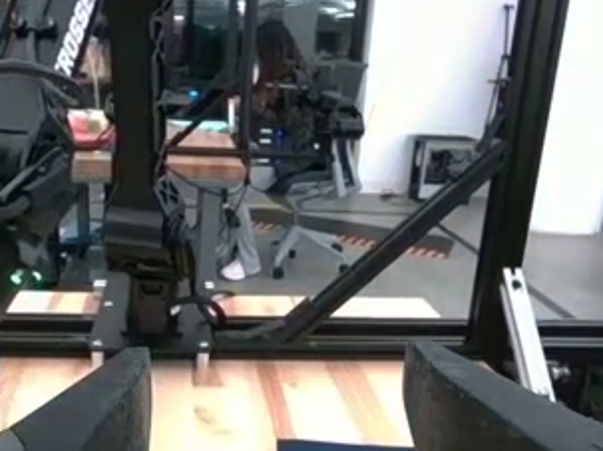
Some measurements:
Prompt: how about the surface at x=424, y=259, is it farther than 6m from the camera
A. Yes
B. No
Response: B

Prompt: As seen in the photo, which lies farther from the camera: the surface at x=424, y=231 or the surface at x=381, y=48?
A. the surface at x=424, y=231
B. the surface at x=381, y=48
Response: B

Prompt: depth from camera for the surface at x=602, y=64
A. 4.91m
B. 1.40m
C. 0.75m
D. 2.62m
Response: A

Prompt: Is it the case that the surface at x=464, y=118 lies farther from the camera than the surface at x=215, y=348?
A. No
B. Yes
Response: B

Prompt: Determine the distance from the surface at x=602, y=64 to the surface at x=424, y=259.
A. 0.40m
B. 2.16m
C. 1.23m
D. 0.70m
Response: B

